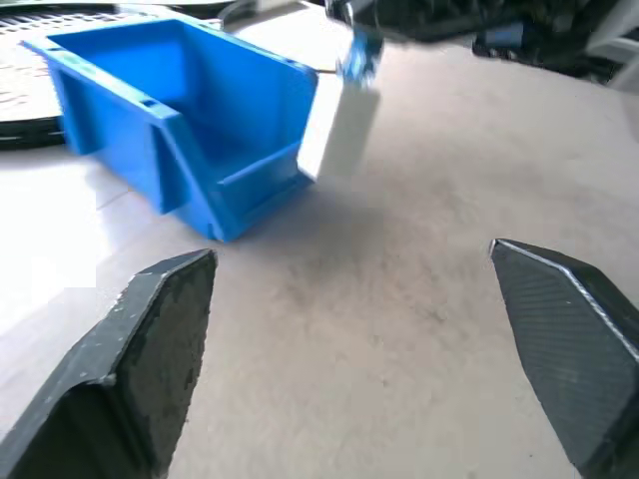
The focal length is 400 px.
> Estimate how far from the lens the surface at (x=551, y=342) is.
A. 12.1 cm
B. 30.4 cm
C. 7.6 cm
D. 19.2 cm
C
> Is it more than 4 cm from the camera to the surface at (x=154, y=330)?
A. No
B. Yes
B
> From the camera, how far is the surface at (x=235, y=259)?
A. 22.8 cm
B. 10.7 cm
A
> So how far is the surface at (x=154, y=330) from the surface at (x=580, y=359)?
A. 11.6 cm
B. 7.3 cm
B
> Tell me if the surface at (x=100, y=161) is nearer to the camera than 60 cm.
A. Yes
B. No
A
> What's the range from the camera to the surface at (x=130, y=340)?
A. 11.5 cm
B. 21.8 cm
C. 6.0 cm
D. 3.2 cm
C
